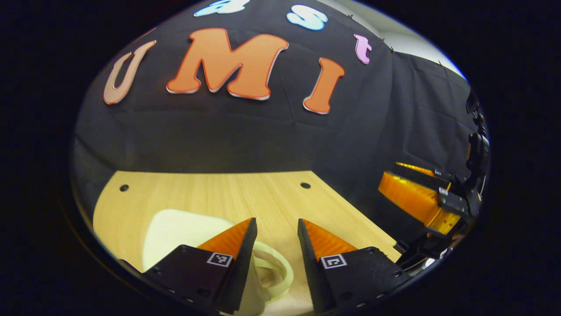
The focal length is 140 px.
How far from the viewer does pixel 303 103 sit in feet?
1.816

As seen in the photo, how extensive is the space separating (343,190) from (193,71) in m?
1.165

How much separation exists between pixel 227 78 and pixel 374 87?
0.814 m

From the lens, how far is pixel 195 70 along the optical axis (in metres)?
0.320

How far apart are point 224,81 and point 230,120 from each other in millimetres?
180

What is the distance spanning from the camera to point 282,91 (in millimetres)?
490

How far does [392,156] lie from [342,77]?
525mm

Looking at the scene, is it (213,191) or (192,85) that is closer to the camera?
(192,85)

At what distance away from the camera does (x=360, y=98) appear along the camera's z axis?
0.627m

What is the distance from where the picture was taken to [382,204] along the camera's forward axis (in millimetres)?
678

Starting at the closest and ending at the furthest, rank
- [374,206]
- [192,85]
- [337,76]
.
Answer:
[192,85]
[337,76]
[374,206]

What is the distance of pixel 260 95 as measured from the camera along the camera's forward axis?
1.558 feet

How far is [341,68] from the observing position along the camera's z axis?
48.8cm

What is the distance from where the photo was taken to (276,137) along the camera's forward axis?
61.1cm

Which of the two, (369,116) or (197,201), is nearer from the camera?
(197,201)

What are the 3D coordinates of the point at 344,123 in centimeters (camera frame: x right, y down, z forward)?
(34.9, -23.6, 69.3)

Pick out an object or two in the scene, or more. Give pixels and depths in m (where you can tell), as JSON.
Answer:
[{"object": "pale cream suitcase", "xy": [175, 232]}, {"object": "wooden table", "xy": [210, 188], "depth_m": 0.532}]

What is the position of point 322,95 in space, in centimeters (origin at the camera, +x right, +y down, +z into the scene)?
(19.0, -33.7, 55.6)
